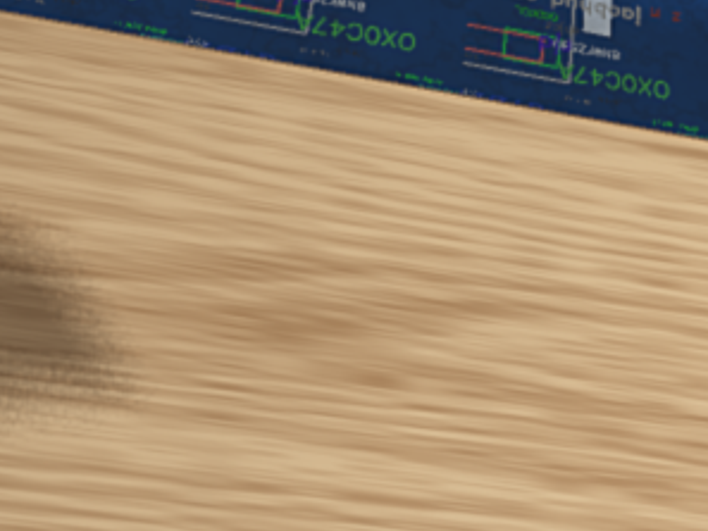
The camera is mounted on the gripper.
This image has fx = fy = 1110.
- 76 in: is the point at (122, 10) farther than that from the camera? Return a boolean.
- false
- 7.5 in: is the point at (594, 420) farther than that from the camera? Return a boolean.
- true
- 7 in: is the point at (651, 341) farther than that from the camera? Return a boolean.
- true
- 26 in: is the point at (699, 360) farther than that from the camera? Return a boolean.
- false
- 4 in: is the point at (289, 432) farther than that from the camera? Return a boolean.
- true
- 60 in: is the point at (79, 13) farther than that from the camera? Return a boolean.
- false
